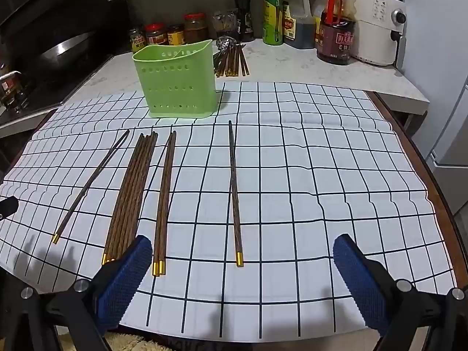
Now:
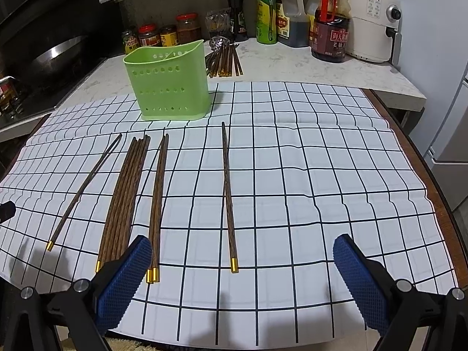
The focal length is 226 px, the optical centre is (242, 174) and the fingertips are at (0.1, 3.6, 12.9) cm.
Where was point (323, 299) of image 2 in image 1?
[325, 293]
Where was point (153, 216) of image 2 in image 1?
[160, 211]
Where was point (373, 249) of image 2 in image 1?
[375, 247]
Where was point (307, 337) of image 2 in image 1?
[309, 331]
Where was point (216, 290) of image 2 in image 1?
[222, 284]
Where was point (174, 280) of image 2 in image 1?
[179, 273]
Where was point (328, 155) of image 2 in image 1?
[332, 155]
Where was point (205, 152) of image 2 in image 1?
[212, 150]
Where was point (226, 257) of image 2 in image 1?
[232, 251]
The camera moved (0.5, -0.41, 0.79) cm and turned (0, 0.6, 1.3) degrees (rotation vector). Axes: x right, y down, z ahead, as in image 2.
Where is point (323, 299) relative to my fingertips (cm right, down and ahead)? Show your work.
In image 1: (325, 293)
Lens distortion: too large to triangulate
Estimated depth: about 20.0 cm
Right of the camera: about 8.5 cm
Down from the camera: about 13.0 cm
From the fingertips = (right, down, depth) - fingertips = (8.5, 13.0, 20.0) - (0.1, 3.6, 12.9) = (8.4, 9.4, 7.1) cm
If I closed now, would that point be between the fingertips? no
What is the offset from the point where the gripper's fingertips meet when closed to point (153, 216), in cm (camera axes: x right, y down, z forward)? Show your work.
In image 1: (160, 211)
Lens distortion: small
Corrected for the turn = (160, 211) rotated by (0, -0.6, -1.3) degrees = (158, 213)
Shift in x = 158 - 153 = 5 px, too small to triangulate
Estimated depth: about 27.2 cm
Right of the camera: about -11.5 cm
Down from the camera: about 5.4 cm
From the fingertips = (right, down, depth) - fingertips = (-11.5, 5.4, 27.2) - (0.1, 3.6, 12.9) = (-11.6, 1.8, 14.3) cm
If I closed now, would that point be between the fingertips? no
